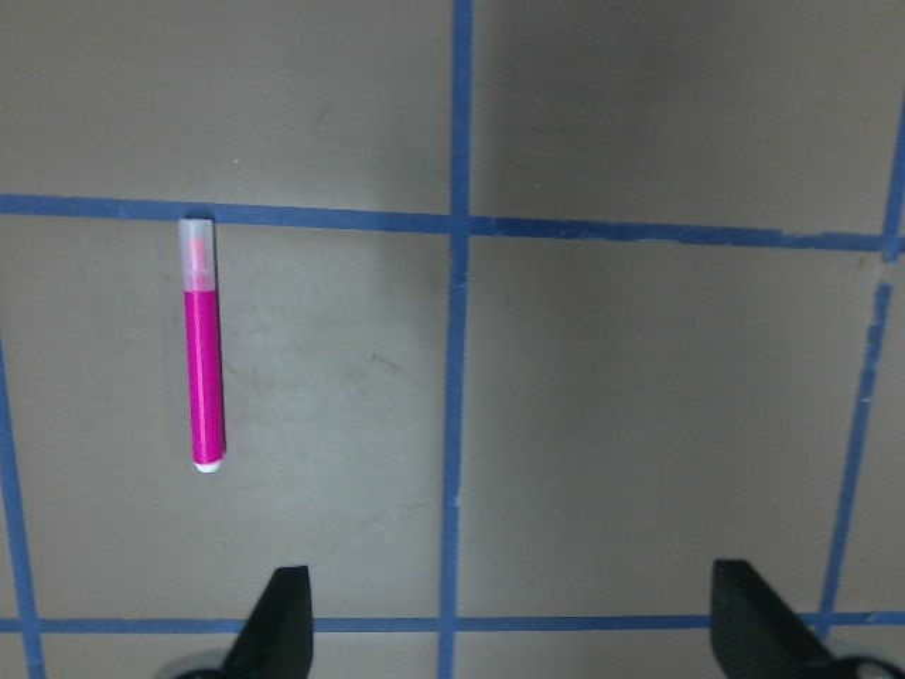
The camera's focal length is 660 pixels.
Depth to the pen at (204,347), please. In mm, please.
about 335 mm
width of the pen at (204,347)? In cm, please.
about 1.7 cm
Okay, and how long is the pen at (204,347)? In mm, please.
about 134 mm
